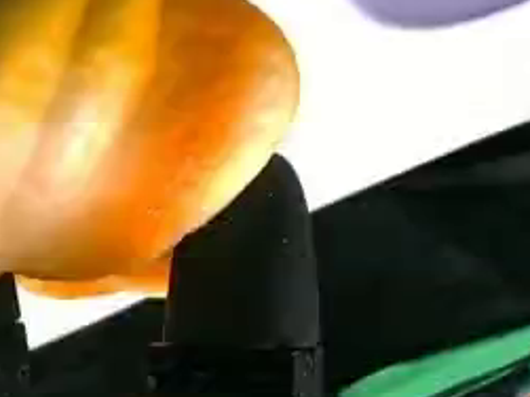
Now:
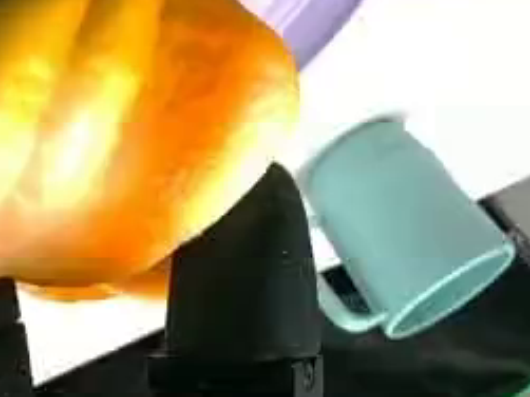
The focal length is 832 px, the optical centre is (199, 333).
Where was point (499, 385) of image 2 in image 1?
out of view
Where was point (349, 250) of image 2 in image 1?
out of view
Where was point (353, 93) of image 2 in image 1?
out of view
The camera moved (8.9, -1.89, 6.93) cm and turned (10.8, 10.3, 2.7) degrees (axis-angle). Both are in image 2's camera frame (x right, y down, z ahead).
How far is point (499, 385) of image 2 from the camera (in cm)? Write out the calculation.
In image 1: out of view, so can't triangulate
Depth by eye ≈ 101.7 cm
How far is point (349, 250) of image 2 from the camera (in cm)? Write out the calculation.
In image 1: out of view, so can't triangulate
Depth by eye ≈ 42.8 cm
